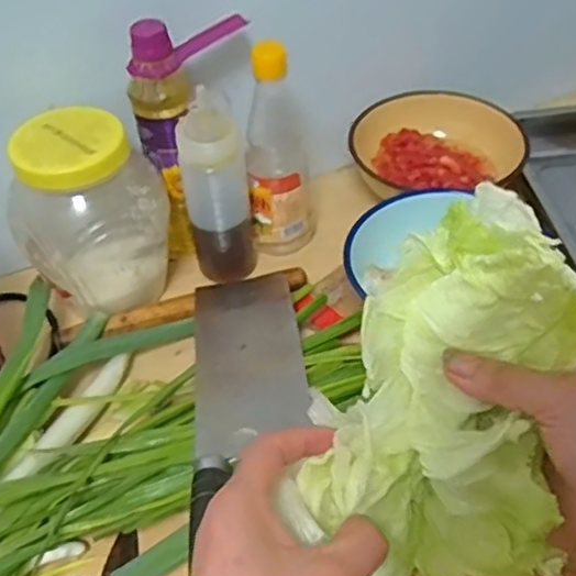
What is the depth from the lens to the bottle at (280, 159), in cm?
64.1
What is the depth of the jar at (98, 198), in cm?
59.4
